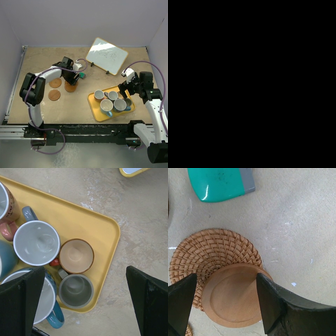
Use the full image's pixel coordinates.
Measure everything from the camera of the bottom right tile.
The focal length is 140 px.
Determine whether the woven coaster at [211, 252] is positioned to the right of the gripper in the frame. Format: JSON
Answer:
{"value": false}
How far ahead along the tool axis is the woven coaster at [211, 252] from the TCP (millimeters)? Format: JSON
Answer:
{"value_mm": 21}
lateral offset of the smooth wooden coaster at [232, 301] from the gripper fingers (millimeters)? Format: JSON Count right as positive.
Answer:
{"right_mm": 6}
